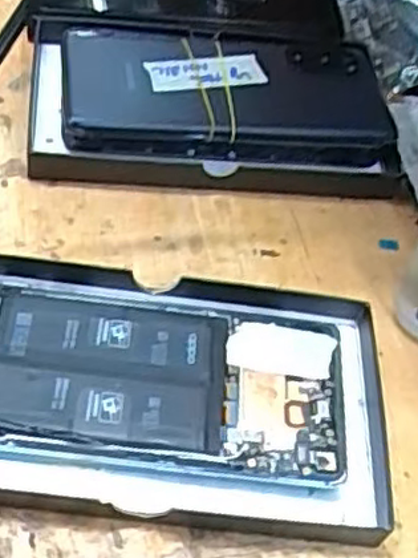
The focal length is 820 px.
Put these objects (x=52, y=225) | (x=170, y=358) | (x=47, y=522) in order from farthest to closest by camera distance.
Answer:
1. (x=52, y=225)
2. (x=170, y=358)
3. (x=47, y=522)

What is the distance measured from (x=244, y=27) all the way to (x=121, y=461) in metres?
0.25

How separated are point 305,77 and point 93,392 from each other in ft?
0.65

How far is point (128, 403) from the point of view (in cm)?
30.3

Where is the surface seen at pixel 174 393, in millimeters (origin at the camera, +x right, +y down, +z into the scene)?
(-13, 44, 309)

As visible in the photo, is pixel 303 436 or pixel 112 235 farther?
pixel 112 235

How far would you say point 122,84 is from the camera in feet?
1.28

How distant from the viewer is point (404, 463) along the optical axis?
0.32 m

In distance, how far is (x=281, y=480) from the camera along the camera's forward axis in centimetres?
29.9

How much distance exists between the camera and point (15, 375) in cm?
30.5

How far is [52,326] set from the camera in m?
0.32

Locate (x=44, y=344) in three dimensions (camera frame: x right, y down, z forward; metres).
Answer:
(-0.064, 0.026, 0.314)

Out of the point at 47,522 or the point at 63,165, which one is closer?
the point at 47,522

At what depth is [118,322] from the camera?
32.6 centimetres

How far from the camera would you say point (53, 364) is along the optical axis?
30.9cm

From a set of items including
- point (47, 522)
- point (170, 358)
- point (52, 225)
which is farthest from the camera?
point (52, 225)

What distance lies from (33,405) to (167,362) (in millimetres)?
54

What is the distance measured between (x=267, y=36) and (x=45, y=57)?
116 mm

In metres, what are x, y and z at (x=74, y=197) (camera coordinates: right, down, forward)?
(-0.062, -0.037, 0.377)

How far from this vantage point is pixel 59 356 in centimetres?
31.1

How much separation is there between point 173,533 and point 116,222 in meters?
0.15

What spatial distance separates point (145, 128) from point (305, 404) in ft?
0.48
